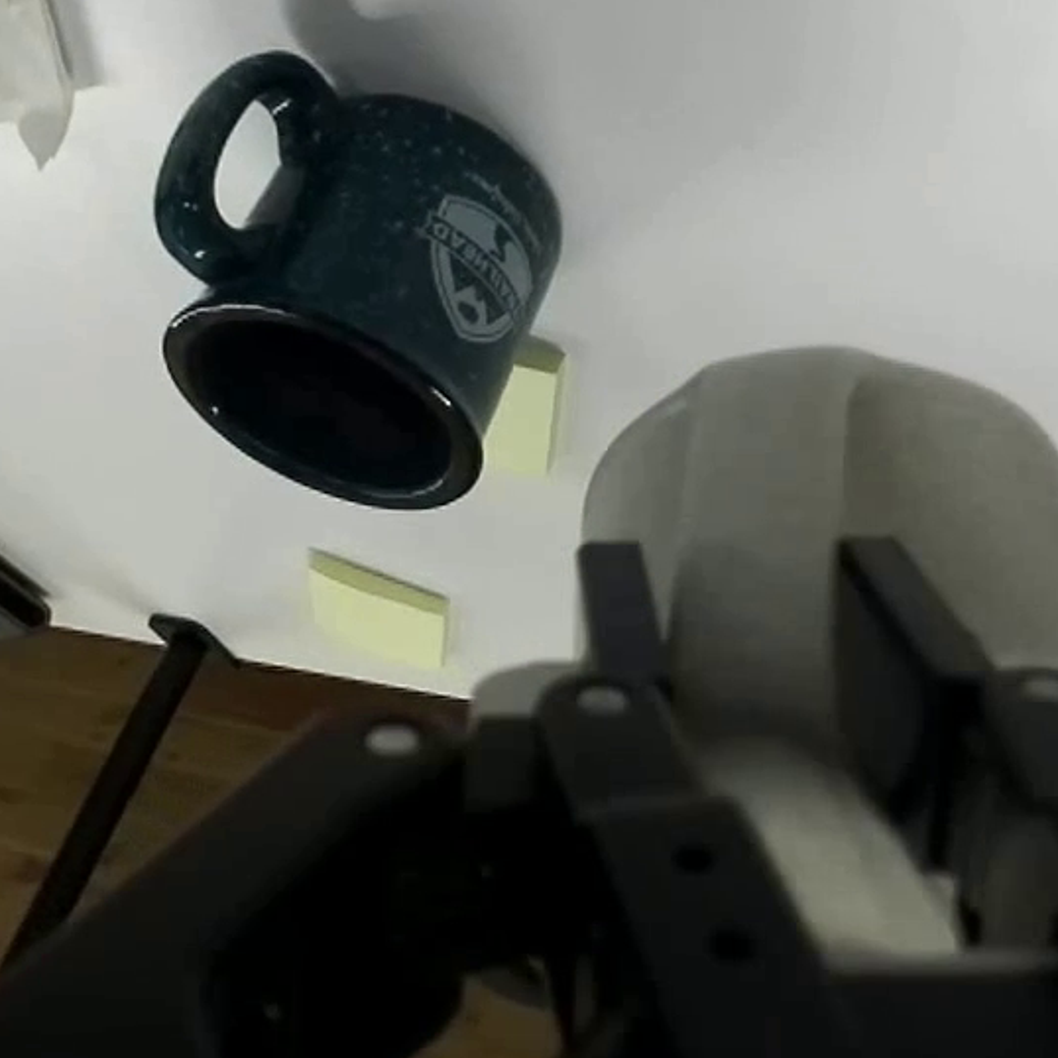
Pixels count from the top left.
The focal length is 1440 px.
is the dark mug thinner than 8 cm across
Nope
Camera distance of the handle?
41.9 cm
